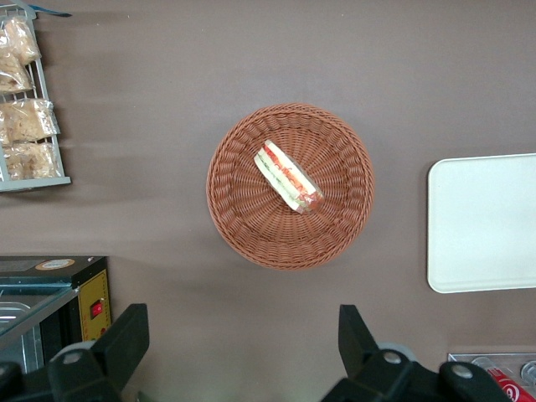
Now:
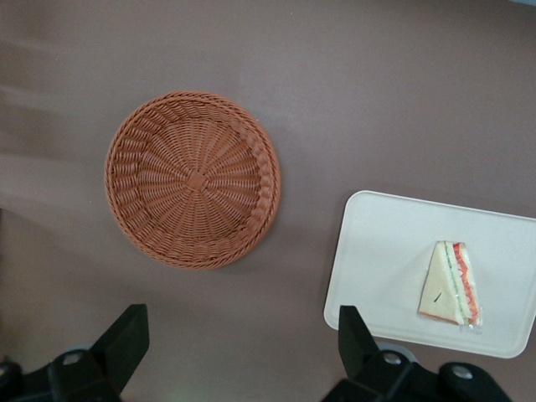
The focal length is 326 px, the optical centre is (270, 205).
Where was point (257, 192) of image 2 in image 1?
[346, 184]
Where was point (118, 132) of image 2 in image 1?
[214, 158]
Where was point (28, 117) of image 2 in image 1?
[117, 166]
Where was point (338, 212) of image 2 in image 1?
[422, 185]
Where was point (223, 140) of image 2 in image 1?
[305, 144]
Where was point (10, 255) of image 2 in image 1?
[124, 297]
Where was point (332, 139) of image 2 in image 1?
[403, 120]
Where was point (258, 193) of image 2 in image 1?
[347, 184]
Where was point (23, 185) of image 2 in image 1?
[125, 229]
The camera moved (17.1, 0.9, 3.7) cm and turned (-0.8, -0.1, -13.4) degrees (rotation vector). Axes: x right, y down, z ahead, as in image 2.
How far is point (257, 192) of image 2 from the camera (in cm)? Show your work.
Same point in image 1: (346, 184)
Lens distortion: small
With the camera's turn undone = (346, 184) rotated by (0.8, 0.1, 13.4) degrees = (350, 198)
Parallax in x = 350 - 257 = 93 px
Pixels from centre = 350 - 270 = 80 px
Depth = (focal length * move right - pixels from centre * move ahead) / parallax = (326 * 17.1 - 80 * 3.7) / 93 = (5574.6 - 296) / 93 = 5278.6 / 93 = 56.8 cm
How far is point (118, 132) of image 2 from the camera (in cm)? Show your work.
Same point in image 1: (214, 158)
Lens distortion: small
With the camera's turn undone = (214, 158) rotated by (0.8, 0.1, 13.4) degrees = (227, 142)
Parallax in x = 227 - 118 = 109 px
Pixels from centre = 227 - 270 = -43 px
Depth = (focal length * move right - pixels from centre * move ahead) / parallax = (326 * 17.1 - (-43) * 3.7) / 109 = (5574.6 - (-159.1)) / 109 = 5733.7 / 109 = 52.6 cm
